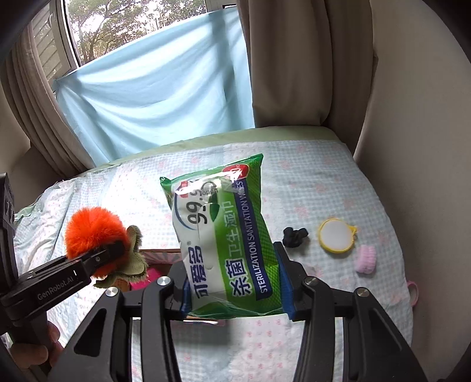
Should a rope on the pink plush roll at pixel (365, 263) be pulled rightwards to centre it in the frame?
no

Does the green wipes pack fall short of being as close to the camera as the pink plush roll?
no

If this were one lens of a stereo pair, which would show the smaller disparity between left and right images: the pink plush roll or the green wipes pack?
the pink plush roll

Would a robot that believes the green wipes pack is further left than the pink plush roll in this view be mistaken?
no

